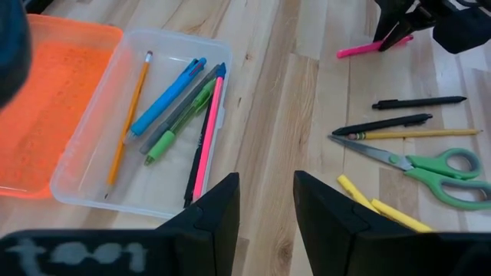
**Question:** If you kept only the pixel columns with index below width / 2, would the thin yellow pencil at pixel (395, 134) still be visible?
**Answer:** no

**Question:** Facing the same way as the lens, would the orange pencil at pixel (136, 99) be off to your left or right?
**Answer:** left

**Question:** To bring the orange pencil at pixel (136, 99) and the gripper together by moving only the orange pencil at pixel (136, 99), which way should it go in the camera view: right or left?
**Answer:** right

